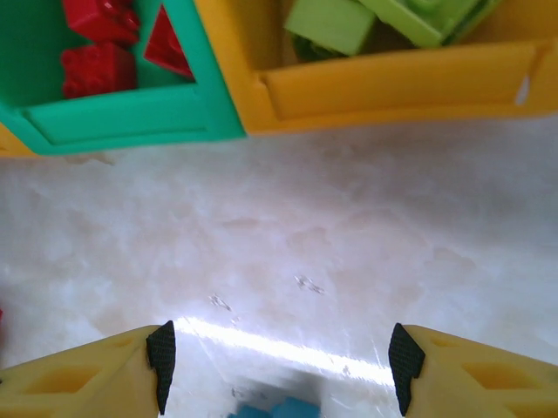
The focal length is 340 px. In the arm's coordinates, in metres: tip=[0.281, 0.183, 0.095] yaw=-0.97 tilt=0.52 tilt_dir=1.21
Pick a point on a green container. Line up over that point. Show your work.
Green container: at (171, 109)
Going straight down, the gripper lands at: (331, 276)
Error right in the image ≈ -0.063 m
Error up in the image ≈ 0.078 m
Image right, in the arm's axes = (cos(yaw), sin(yaw)) = (cos(-0.97), sin(-0.97)) = (0.565, -0.825)
Image up, in the arm's axes = (-sin(yaw), cos(yaw)) = (0.825, 0.565)
Move = error right · image right + error up · image up = -0.063 · (0.565, -0.825) + 0.078 · (0.825, 0.565) = (0.029, 0.096) m
Goal = tip + move = (0.281, 0.183) + (0.029, 0.096) = (0.310, 0.279) m
Distance to move = √(0.029² + 0.096²) = 0.100 m
Lined up before moving (within 0.02 m)? 0.100 ≥ 0.02, so no
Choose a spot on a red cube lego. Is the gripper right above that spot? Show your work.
Red cube lego: at (99, 69)
Going straight down, the gripper lands at: (331, 276)
Error right in the image ≈ -0.117 m
Error up in the image ≈ 0.108 m
Image right, in the arm's axes = (cos(yaw), sin(yaw)) = (cos(-0.97), sin(-0.97)) = (0.565, -0.825)
Image up, in the arm's axes = (-sin(yaw), cos(yaw)) = (0.825, 0.565)
Move = error right · image right + error up · image up = -0.117 · (0.565, -0.825) + 0.108 · (0.825, 0.565) = (0.023, 0.158) m
Goal = tip + move = (0.281, 0.183) + (0.023, 0.158) = (0.304, 0.341) m
Distance to move = √(0.023² + 0.158²) = 0.160 m
Lined up (within 0.02 m)? 0.160 ≥ 0.02, so no
